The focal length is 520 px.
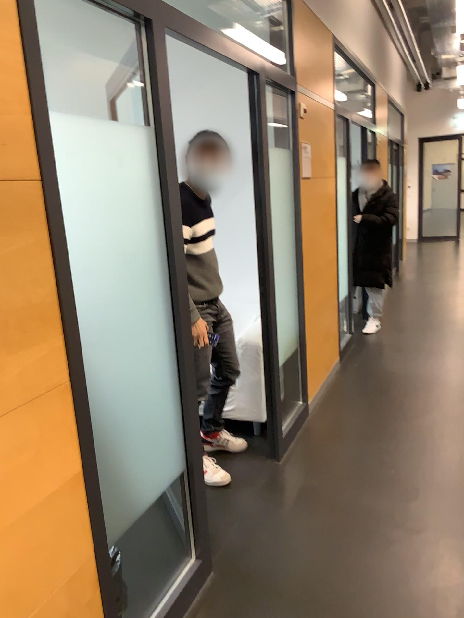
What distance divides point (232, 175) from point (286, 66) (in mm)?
978

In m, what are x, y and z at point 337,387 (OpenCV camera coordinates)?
(0.80, 0.60, 3.96)

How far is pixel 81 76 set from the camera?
163 inches

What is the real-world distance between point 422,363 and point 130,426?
327cm

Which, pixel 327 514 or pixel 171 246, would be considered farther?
pixel 327 514

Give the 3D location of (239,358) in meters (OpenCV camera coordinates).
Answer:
(0.05, 0.31, 3.30)

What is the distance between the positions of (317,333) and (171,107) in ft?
6.39

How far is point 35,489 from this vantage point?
4.04 feet

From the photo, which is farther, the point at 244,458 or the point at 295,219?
the point at 295,219

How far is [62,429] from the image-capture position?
1.31 meters

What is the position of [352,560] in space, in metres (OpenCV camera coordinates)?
(0.49, 1.03, 2.13)

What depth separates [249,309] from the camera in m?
3.95

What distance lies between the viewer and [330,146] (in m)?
4.07

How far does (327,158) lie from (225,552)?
9.68 feet

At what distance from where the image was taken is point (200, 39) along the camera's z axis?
1.98m

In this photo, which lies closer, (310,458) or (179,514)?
(179,514)

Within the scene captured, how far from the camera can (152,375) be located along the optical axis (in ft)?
5.77

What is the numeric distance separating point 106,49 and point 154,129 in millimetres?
2834

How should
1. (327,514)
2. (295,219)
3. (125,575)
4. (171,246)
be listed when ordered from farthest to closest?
(295,219)
(327,514)
(125,575)
(171,246)

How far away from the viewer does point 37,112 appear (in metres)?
1.19

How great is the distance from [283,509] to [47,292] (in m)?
1.74

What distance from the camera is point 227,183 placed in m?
3.83

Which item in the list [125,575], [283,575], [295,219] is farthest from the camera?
[295,219]
